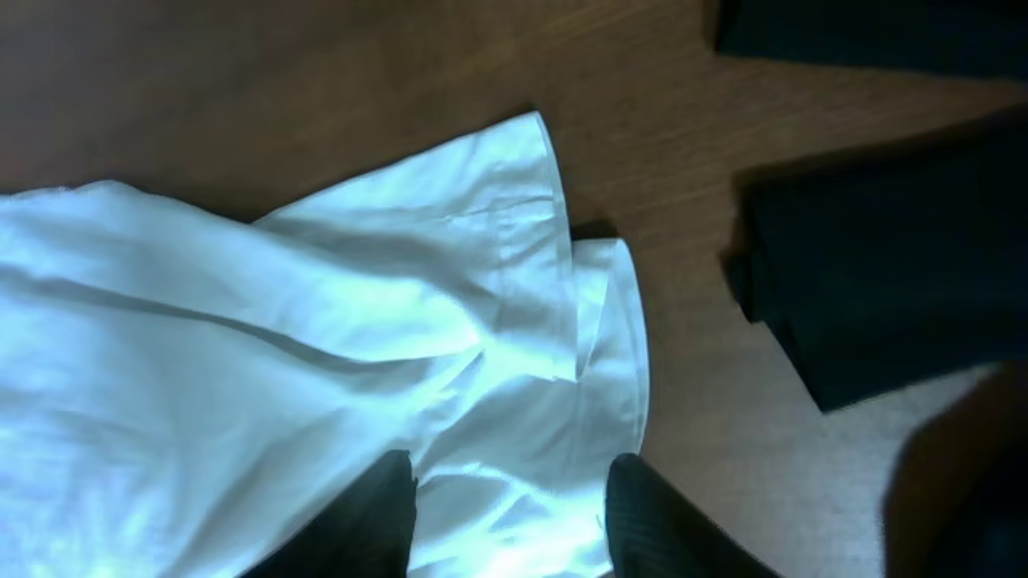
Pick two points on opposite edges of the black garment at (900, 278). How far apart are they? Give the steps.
Actual size ≈ 8.3 cm
Edges: (868, 160), (927, 377)
Apparent size = √((927 - 868)² + (377 - 160)²) = 225 px
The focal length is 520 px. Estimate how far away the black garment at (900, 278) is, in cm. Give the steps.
Distance from the camera = focal length × actual size / apparent size = 520 × 8.3 / 225 = 19.2 cm
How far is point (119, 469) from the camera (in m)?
0.332
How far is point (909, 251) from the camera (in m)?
0.186
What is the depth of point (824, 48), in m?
0.183
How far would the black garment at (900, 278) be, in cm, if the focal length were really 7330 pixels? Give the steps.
Distance from the camera = focal length × actual size / apparent size = 7330 × 8.3 / 225 = 270.4 cm
